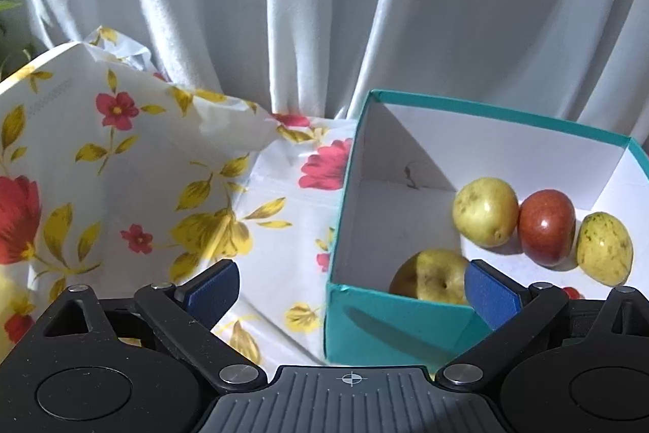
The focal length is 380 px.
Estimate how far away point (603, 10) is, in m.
0.373
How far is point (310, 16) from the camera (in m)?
0.375
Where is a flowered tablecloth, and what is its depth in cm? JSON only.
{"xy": [95, 182], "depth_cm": 28.3}
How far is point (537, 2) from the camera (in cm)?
38.8
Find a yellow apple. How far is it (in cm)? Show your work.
Position in the image: (484, 211)
Opposite edges: (478, 245), (492, 177)
Apparent size = sqrt((492 - 478)^2 + (245 - 177)^2) = 69 px
Physical size ≈ 6.2 cm
Distance from the camera = focal length * physical size / apparent size = 380 * 6.2 / 69 = 34.1 cm
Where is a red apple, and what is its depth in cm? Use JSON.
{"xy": [548, 226], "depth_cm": 30.0}
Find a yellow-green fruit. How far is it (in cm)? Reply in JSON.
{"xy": [604, 248], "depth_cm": 28.4}
